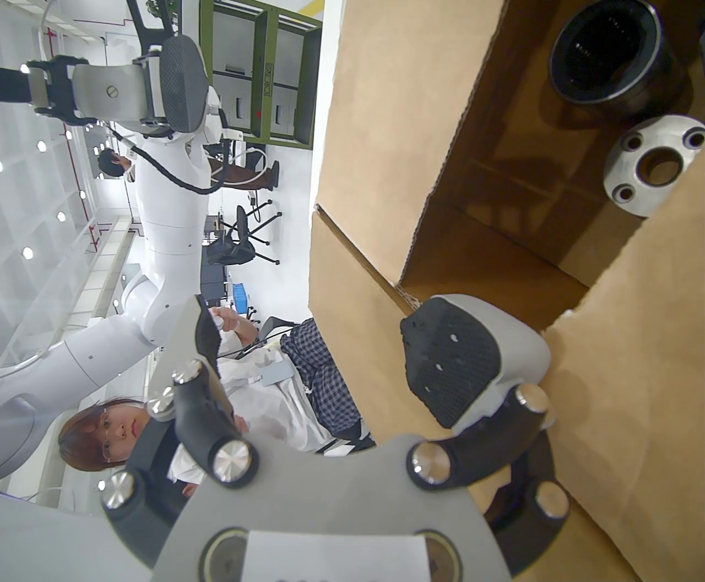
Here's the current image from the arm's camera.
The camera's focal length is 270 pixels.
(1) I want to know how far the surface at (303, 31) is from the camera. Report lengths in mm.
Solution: Approximately 1410 millimeters
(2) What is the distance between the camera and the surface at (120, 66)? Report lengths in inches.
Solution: Approximately 7.2 inches
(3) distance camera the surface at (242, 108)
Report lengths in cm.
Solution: Approximately 162.3 centimeters
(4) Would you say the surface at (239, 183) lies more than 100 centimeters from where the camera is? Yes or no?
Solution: Yes
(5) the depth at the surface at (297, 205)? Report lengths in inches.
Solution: Approximately 101.2 inches
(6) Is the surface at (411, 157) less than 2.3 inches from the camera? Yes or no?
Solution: No
